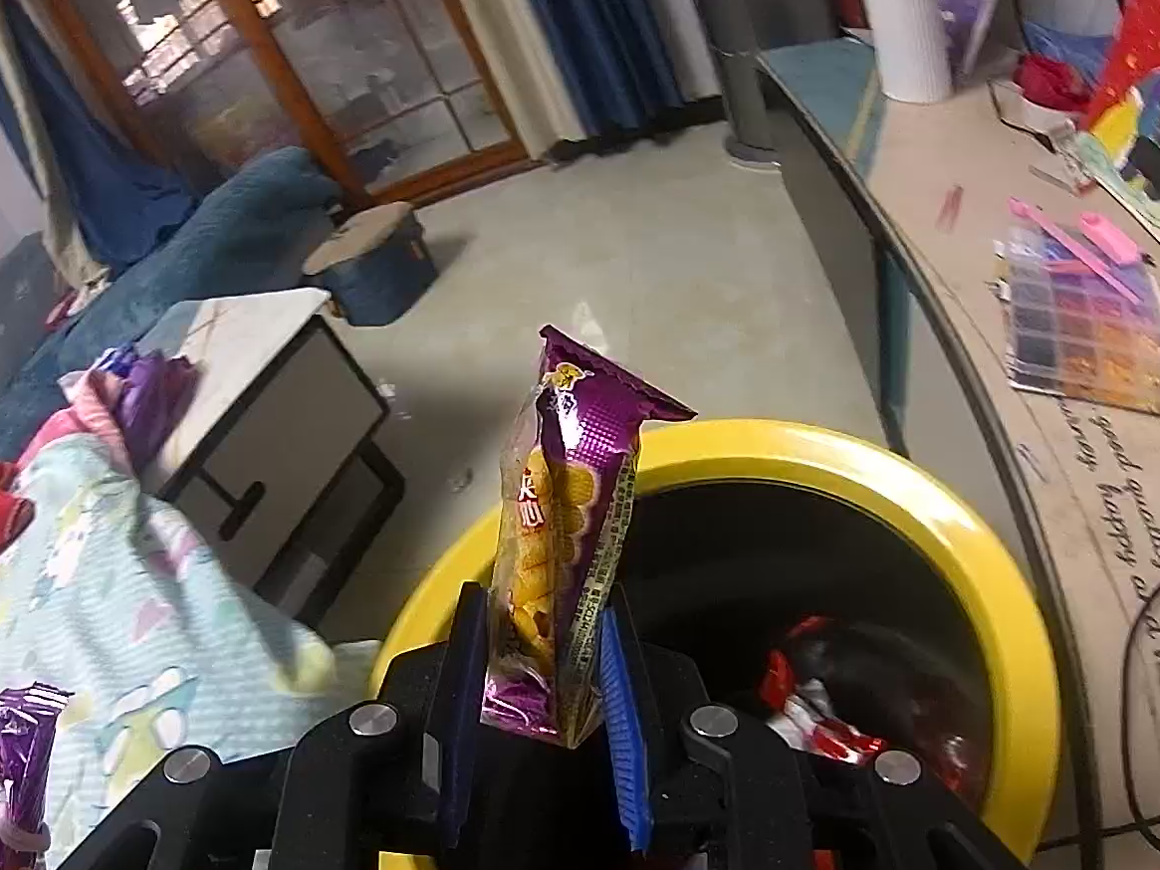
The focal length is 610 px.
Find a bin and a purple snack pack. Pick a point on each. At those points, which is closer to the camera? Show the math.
Bin: pixel (759, 524), depth: about 27.8 cm
Purple snack pack: pixel (572, 452), depth: about 10.8 cm
Compare the depths: 10.8 < 27.8
Answer: purple snack pack
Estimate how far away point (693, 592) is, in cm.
32.5
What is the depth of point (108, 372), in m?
0.72
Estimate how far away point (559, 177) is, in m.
1.88
